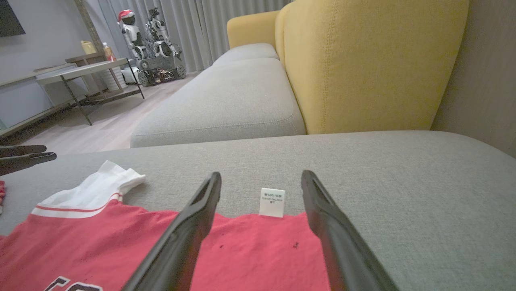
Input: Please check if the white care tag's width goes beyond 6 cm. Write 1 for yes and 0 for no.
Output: 0
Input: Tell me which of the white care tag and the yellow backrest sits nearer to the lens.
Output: the white care tag
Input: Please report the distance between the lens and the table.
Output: about 162.8 cm
